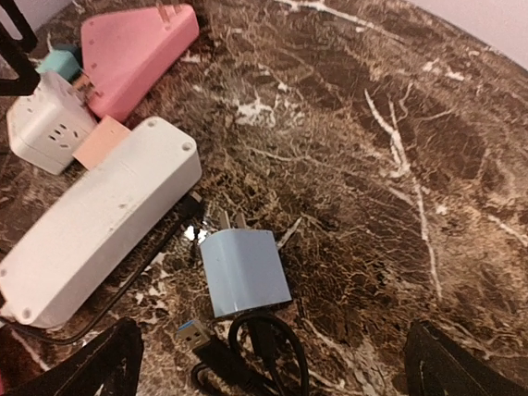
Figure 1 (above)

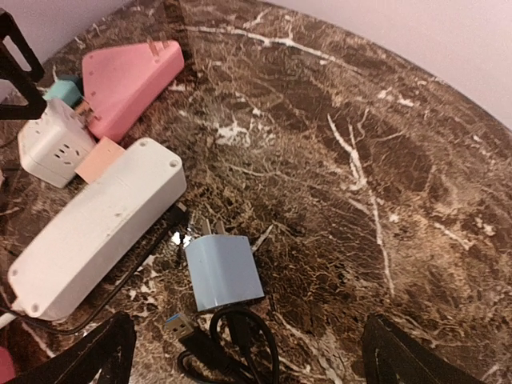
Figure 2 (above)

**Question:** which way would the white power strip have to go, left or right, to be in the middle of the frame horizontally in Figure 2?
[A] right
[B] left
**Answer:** [A] right

